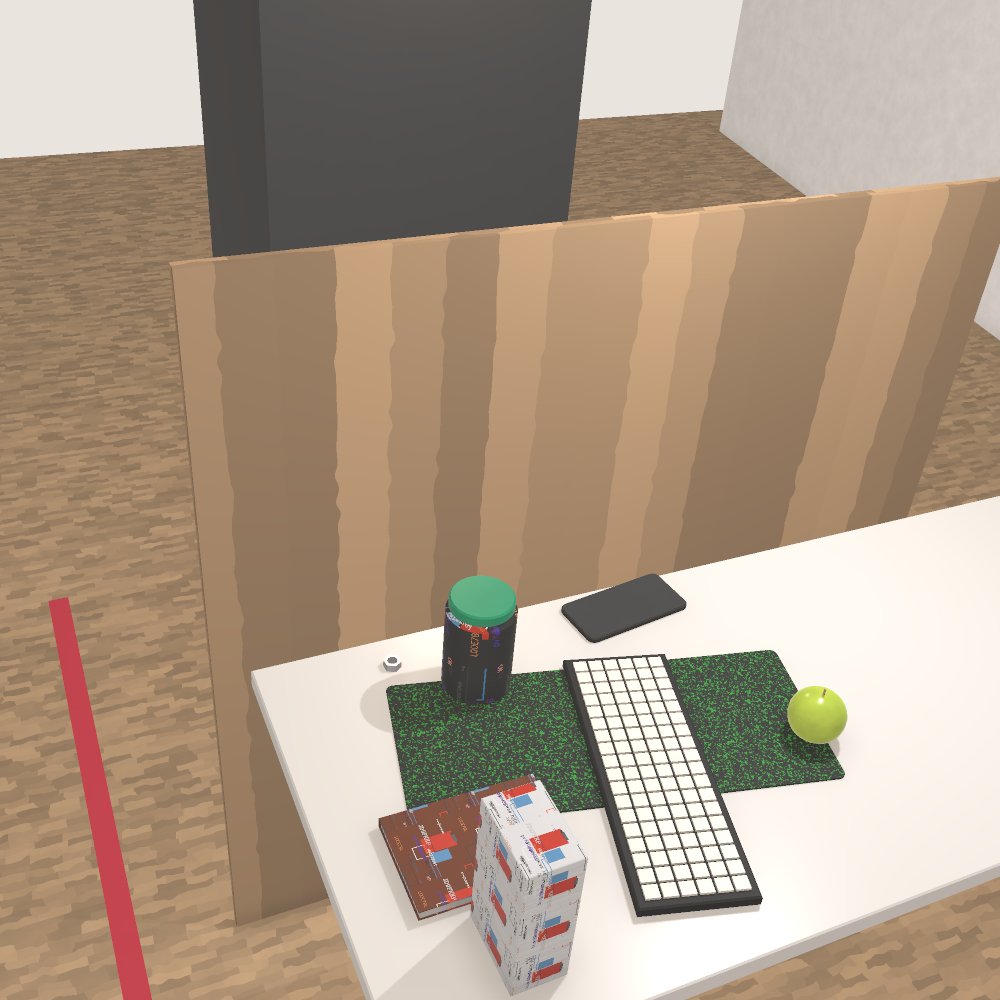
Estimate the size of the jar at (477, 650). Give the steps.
Physical size ≈ 15.2 cm
Edges: (474, 704), (483, 576)
Size in pixels = sqrt((483 - 474)^2 + (704 - 576)^2) = 128 px
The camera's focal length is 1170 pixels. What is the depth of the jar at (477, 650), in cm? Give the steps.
Distance from the camera = focal length * physical size / size in pixels = 1170 * 15.2 / 128 = 138.9 cm
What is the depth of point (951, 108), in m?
4.290
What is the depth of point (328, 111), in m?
2.155
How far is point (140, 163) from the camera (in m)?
5.007
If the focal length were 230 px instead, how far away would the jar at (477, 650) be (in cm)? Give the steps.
Distance from the camera = focal length * physical size / size in pixels = 230 * 15.2 / 128 = 27.3 cm
